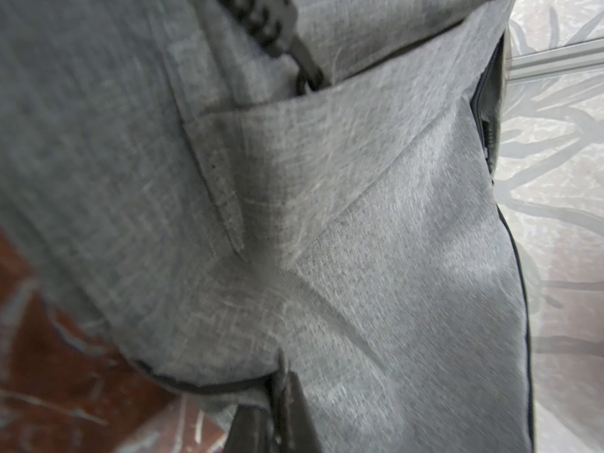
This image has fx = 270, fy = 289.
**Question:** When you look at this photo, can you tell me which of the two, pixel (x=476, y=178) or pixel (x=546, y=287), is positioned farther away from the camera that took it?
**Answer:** Pixel (x=546, y=287)

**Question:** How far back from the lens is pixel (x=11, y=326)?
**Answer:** ~5.4 centimetres

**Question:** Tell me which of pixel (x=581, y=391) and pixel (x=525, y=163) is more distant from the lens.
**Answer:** Pixel (x=525, y=163)

